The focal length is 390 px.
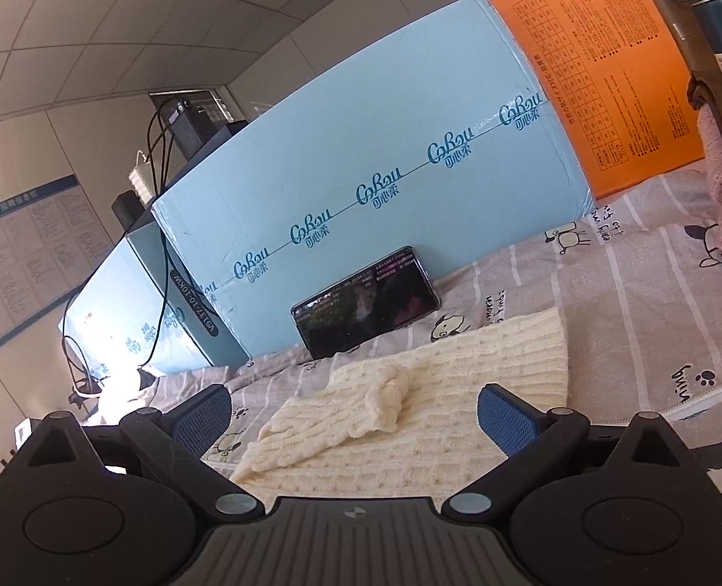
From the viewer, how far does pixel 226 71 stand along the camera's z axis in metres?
3.67

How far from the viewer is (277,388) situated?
0.42 m

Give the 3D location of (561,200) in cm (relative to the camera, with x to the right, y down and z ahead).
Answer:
(21.6, -9.8, 38.2)

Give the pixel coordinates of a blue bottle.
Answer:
[717, 7]

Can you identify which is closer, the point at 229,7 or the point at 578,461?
the point at 578,461

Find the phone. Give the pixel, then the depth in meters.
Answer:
(365, 301), 0.431 meters

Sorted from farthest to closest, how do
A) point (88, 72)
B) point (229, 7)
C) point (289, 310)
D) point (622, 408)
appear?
point (229, 7) → point (88, 72) → point (289, 310) → point (622, 408)

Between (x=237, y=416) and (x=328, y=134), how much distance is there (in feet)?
1.08

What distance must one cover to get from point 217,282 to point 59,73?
269.2cm

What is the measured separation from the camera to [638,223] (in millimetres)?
309

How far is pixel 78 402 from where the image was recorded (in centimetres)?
82.7

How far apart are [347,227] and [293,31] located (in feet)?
13.75

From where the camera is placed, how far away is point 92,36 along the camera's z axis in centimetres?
170.2

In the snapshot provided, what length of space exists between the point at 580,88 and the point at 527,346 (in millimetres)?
337

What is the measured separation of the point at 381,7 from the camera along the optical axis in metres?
3.21

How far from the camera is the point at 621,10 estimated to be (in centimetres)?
29.0

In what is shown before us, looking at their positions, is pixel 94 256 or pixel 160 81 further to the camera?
pixel 160 81

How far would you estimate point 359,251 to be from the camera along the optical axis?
1.412ft

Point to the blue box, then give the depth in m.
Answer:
(365, 150), 0.393 m

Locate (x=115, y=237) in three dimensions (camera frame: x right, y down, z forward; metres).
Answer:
(-1.665, -0.376, 2.323)
